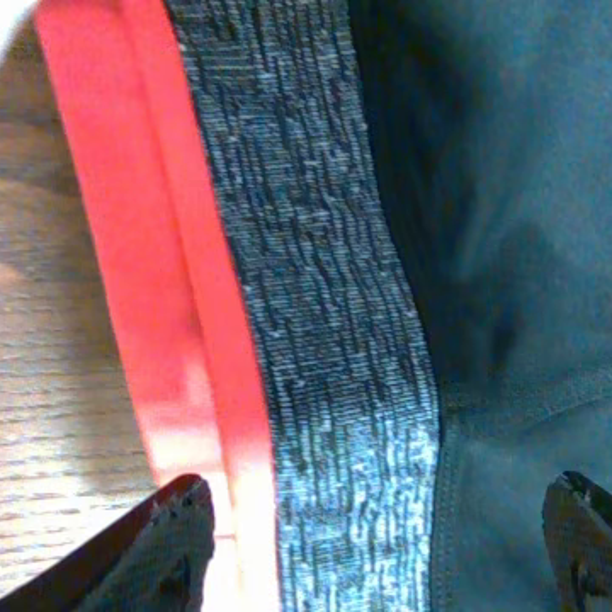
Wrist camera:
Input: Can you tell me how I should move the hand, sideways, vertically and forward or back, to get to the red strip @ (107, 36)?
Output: 52 mm to the left, 73 mm up, 47 mm forward
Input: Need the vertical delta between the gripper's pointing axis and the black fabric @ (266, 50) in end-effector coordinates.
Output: 70 mm up
